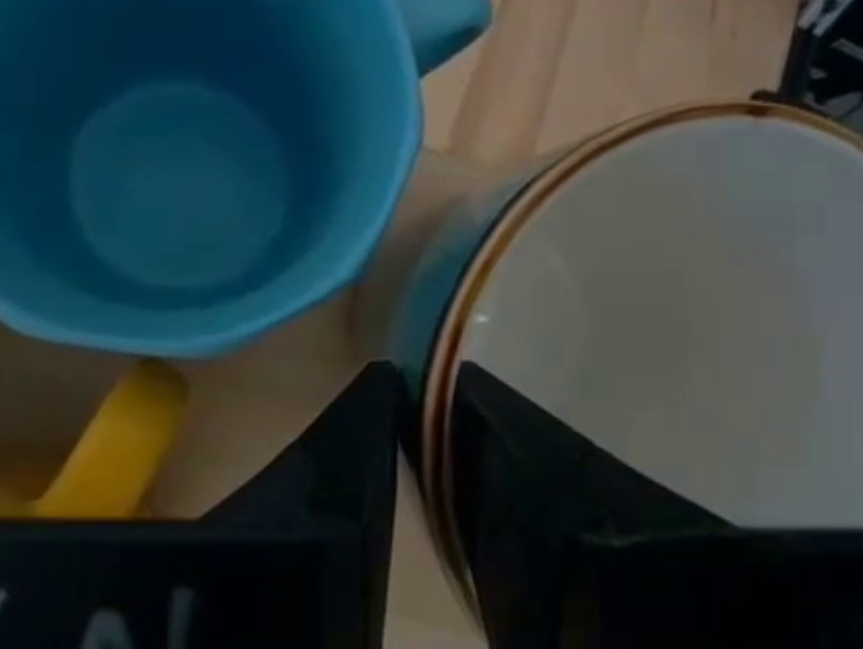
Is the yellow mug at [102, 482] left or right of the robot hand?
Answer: left
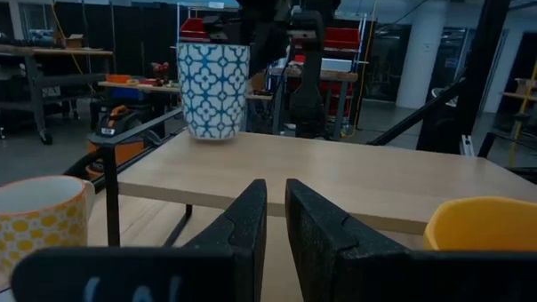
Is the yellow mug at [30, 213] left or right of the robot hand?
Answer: left
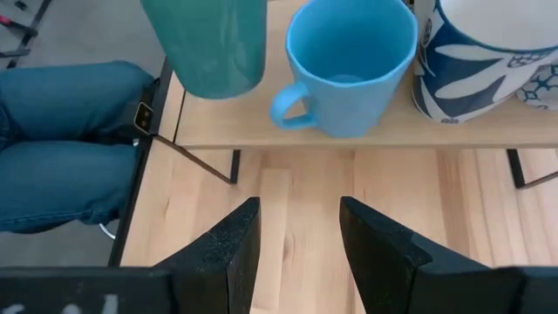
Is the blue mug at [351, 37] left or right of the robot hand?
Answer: right
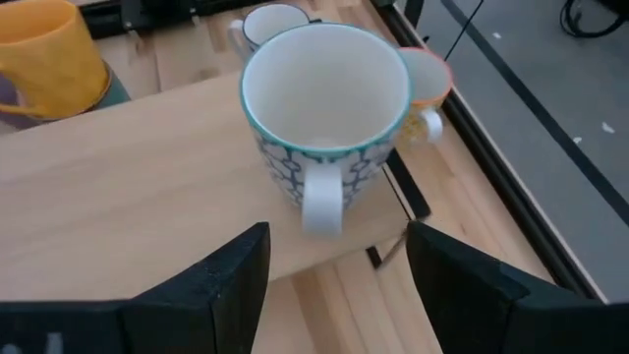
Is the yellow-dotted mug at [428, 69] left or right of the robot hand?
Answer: right
